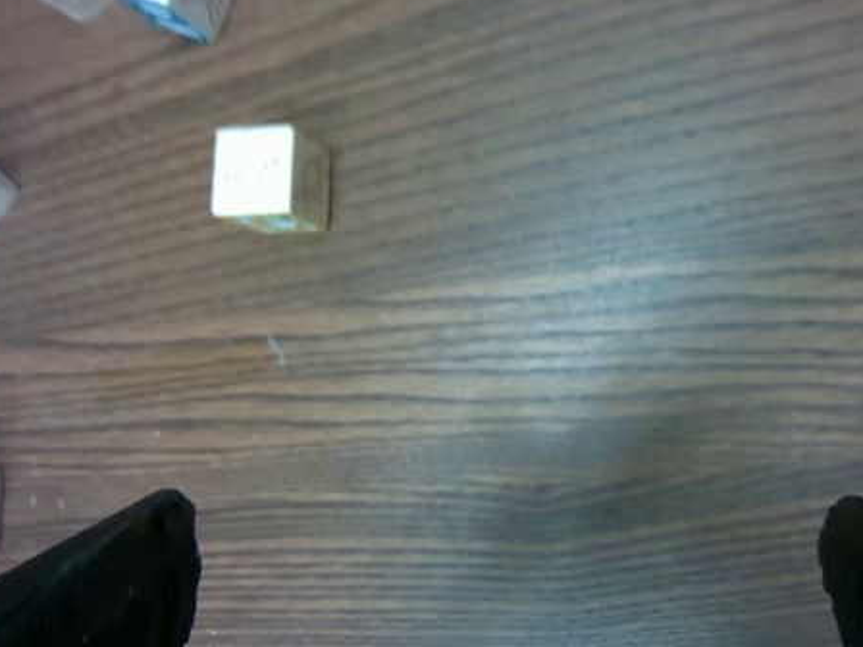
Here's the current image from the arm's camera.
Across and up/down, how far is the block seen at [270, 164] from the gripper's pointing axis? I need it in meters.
Move 0.087 meters to the left and 0.025 meters up.
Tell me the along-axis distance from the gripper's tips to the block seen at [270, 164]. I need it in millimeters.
Around 138 millimeters to go.
